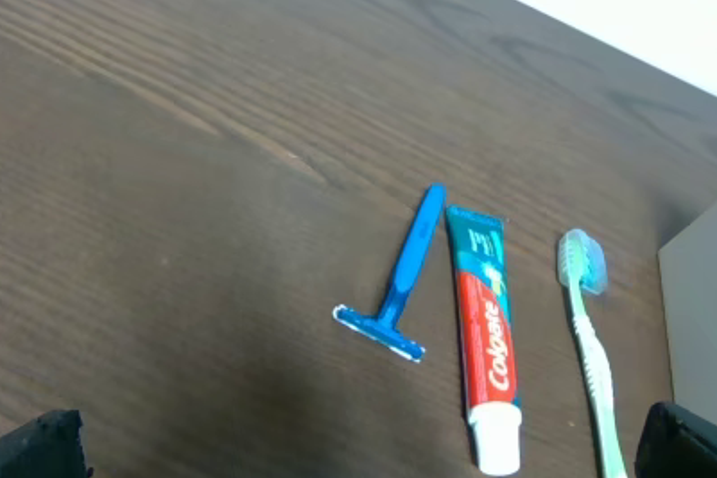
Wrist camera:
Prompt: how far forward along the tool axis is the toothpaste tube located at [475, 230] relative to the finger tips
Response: 21.4cm

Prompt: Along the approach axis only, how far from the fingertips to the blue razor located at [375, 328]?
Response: 14.5cm

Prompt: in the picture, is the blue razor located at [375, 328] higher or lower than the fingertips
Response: higher

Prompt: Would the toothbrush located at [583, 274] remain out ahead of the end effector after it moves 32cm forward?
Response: no

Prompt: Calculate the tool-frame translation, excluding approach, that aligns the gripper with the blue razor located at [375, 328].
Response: right by 1.2cm; down by 8.1cm

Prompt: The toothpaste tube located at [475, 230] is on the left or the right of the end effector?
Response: right

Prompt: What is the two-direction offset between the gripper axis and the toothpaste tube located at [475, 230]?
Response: right by 6.8cm; down by 6.5cm

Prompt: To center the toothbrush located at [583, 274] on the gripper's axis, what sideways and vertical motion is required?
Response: right by 13.0cm; down by 9.1cm

